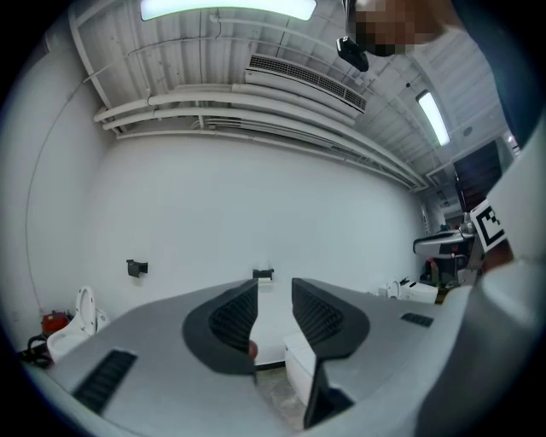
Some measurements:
**Distance of the spot at column 258, row 142 from the lens?
[A] 4.5 feet
[B] 2.7 feet**
A

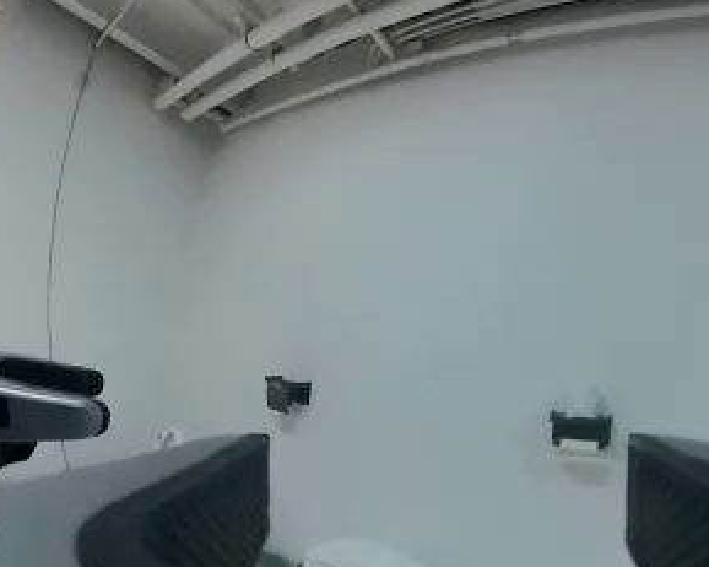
**Distance of the spot at column 477, row 268 from the lens?
[A] 16.6 feet
[B] 7.9 feet
[C] 3.8 feet**
C

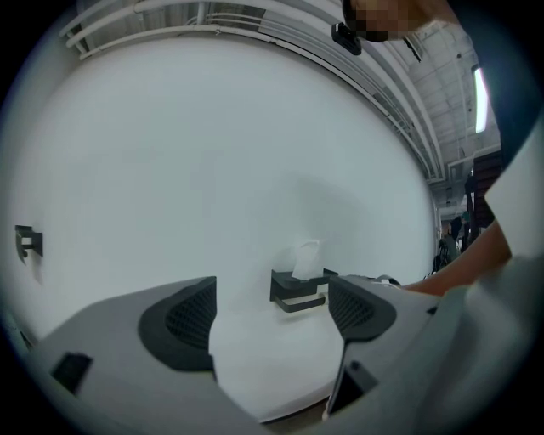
**Distance of the spot at column 309, row 266 from the lens?
[A] 0.7 feet
[B] 1.0 feet**
B

